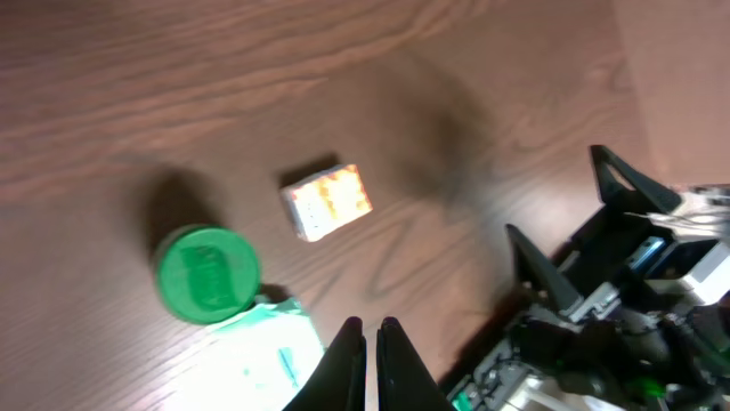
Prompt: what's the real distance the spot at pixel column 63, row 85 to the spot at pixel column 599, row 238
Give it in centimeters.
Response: 45.7 centimetres.

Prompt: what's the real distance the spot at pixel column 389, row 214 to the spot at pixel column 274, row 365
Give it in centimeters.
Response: 19.5 centimetres.

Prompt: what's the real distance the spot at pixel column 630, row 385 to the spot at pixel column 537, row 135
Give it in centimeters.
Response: 35.7 centimetres.

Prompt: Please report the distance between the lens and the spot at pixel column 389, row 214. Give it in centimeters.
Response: 42.2 centimetres.

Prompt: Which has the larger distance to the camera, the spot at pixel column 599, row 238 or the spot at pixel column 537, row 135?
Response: The spot at pixel column 537, row 135.

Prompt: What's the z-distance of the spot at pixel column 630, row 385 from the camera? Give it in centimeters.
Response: 34.6 centimetres.

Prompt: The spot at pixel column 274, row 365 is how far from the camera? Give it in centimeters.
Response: 32.6 centimetres.

